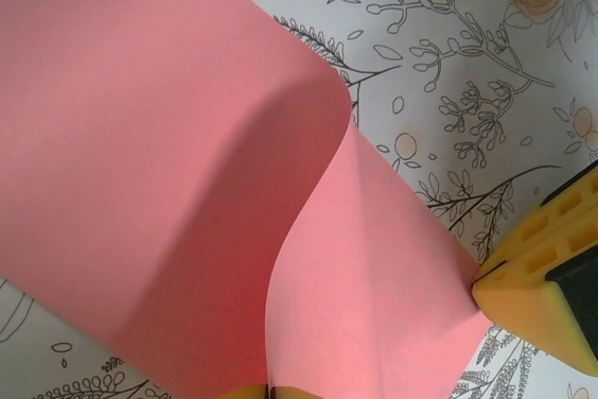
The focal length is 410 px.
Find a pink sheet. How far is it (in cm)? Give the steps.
Location: (129, 169)
Edge pixels: (92, 335), (294, 39)
Size in the image = √((294 - 92)² + (335 - 39)²) = 358 px
Physical size ≈ 10.2 cm
Depth = focal length · physical size / size in the image = 410 · 10.2 / 358 = 11.7 cm
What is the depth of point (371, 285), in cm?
13.2
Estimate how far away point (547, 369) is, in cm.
16.4
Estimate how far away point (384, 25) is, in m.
0.135
